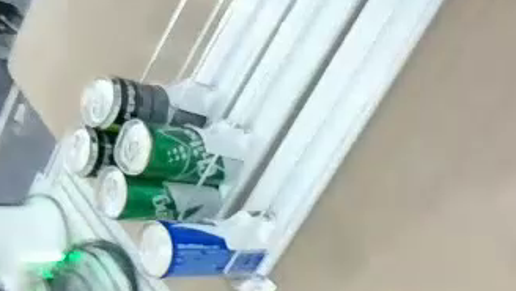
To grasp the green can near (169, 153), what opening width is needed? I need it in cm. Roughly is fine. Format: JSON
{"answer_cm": 5}
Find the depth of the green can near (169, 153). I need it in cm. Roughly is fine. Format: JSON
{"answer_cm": 52}
